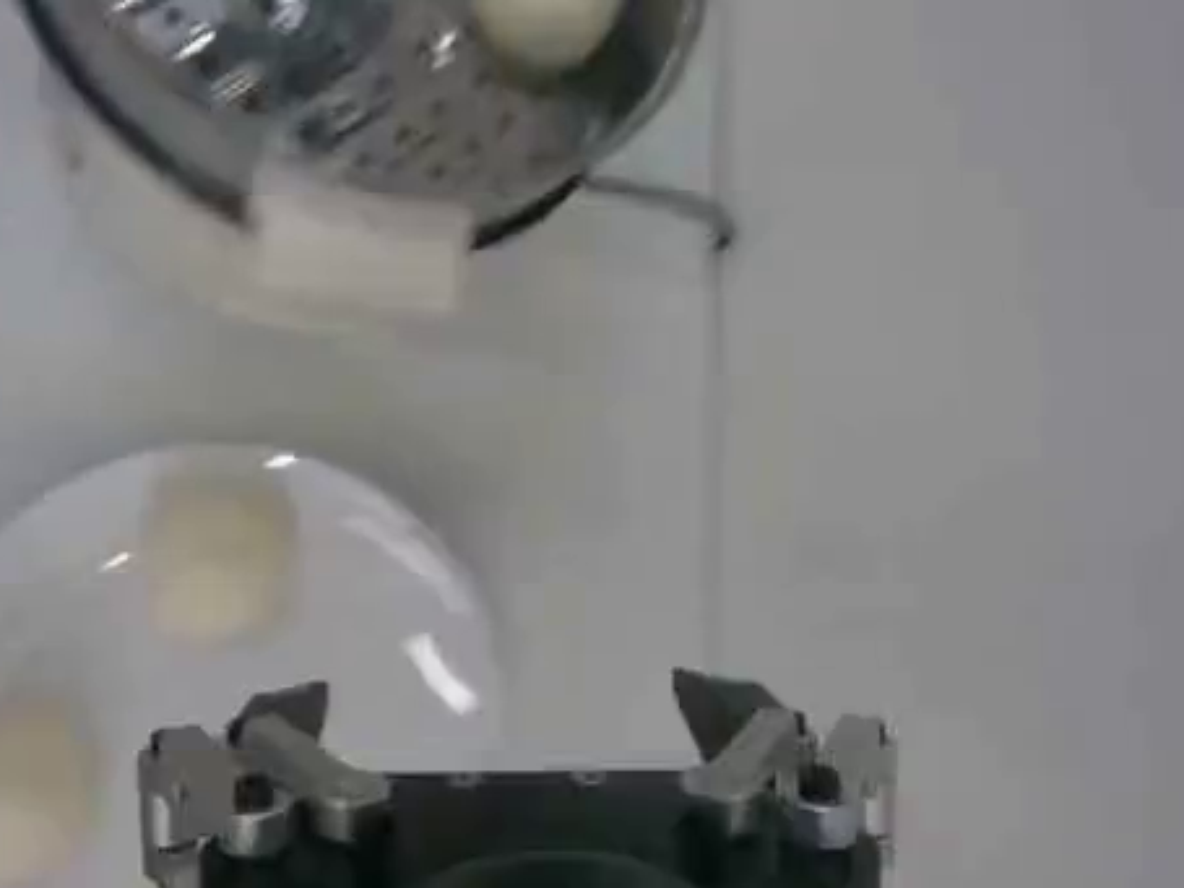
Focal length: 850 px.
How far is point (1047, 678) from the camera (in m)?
0.685
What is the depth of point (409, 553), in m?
0.493
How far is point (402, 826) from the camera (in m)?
0.124
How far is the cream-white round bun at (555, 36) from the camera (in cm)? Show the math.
True size: about 5.7 cm
Edge pixels: (485, 36), (605, 36)
Size in the image = 605 - 485 = 120 px
Distance = focal length * true size / size in the image = 850 * 5.7 / 120 = 40.4 cm
